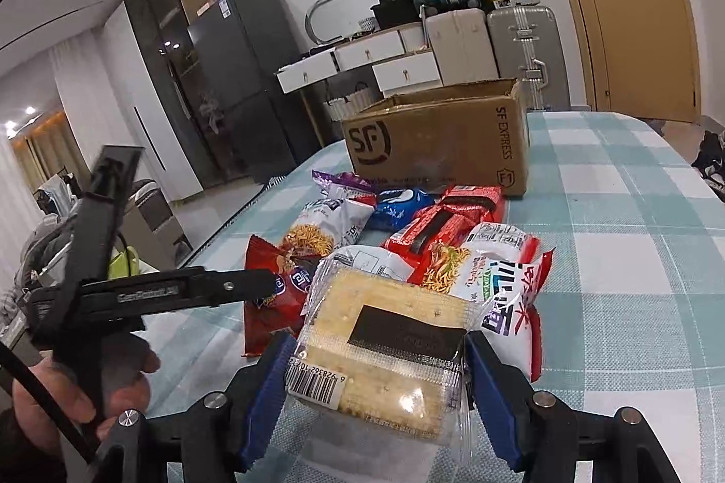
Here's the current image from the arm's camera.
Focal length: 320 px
need distance the brown cardboard box at x=465, y=133 to the red chip bag at x=480, y=203
Approx. 3.0 inches
What size is the red chip bag at x=480, y=203 along its longest edge?
Approx. 2.4 inches
